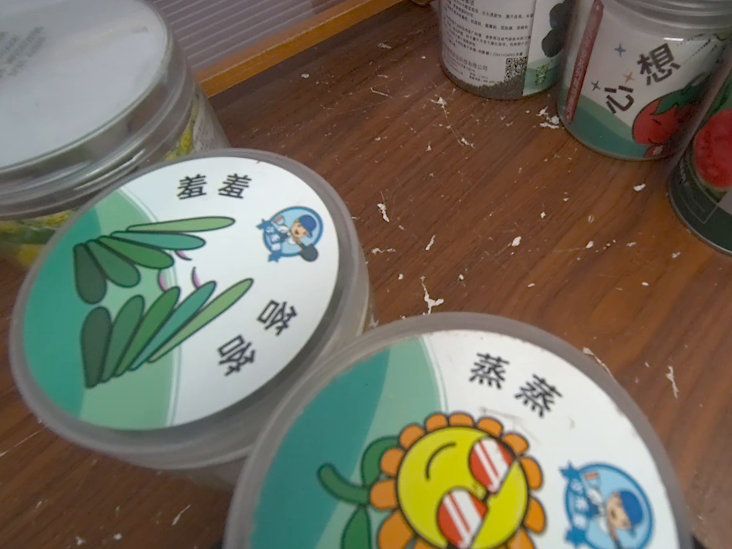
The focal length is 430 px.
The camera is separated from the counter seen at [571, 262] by 0.200 m.
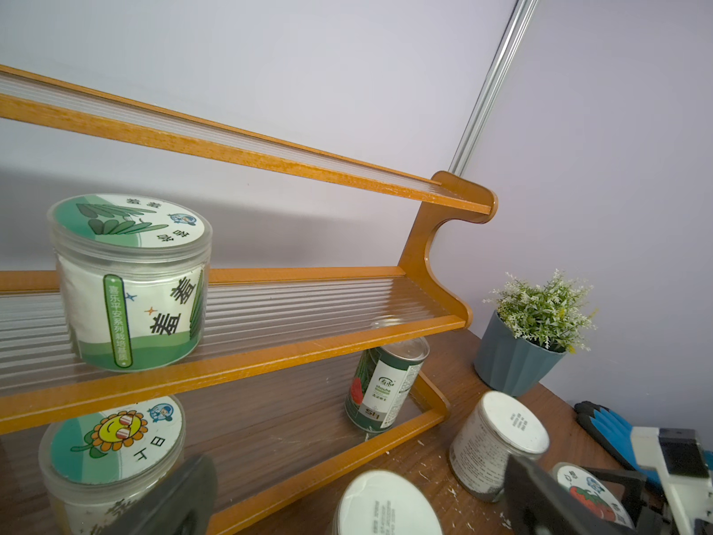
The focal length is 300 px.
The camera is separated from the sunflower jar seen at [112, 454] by 0.193 m.
